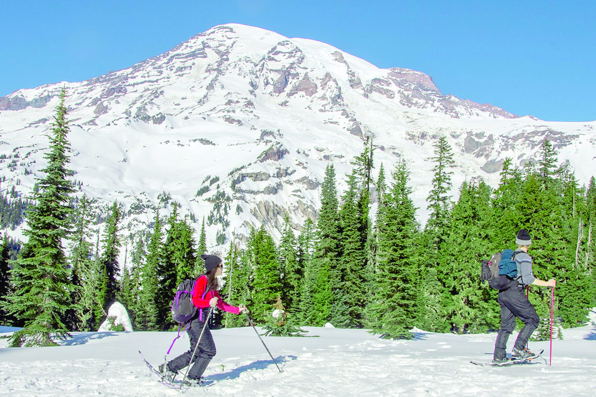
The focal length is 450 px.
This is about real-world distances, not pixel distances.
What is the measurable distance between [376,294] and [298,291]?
24066mm

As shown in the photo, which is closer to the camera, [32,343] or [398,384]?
[398,384]

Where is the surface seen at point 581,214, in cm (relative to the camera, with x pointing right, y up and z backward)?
(3728, -208, -5953)

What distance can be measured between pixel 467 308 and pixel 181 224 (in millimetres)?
26524

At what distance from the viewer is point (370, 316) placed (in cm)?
2187

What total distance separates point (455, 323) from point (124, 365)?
1001 inches

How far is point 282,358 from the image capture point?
1105 centimetres

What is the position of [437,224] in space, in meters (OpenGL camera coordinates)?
(11.28, -2.10, -36.72)

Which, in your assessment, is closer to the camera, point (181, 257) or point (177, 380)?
point (177, 380)

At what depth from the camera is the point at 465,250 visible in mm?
28334

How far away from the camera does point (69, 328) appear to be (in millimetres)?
37093

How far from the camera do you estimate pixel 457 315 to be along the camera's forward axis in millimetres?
28071

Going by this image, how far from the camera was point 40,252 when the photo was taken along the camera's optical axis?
1671 centimetres

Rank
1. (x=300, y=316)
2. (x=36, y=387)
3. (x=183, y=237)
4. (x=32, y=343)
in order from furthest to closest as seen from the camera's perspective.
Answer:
(x=183, y=237) → (x=300, y=316) → (x=32, y=343) → (x=36, y=387)

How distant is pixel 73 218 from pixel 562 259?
98.3ft

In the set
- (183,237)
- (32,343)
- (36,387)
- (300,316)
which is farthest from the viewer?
(183,237)

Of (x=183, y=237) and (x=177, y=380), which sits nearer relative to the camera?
(x=177, y=380)

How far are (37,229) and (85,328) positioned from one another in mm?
25800

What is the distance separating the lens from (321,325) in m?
35.1

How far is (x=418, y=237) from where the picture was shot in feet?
124

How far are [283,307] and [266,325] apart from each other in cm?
2323

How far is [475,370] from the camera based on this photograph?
8669 mm

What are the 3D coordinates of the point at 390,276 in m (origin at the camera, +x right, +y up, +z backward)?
(4.22, -3.57, -20.57)
